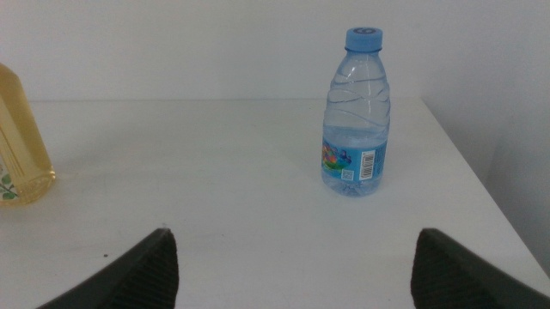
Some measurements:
<question>Where does the bottle at 356,123 sit laterally compared with the fingertips in m? Return JSON. Use signs: + is right.</question>
<answer>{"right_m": 0.069}</answer>
<question>Robot self-check: advance 0.35m in gripper direction; still short of the bottle at 356,123? Return JSON.</question>
<answer>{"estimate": false}</answer>
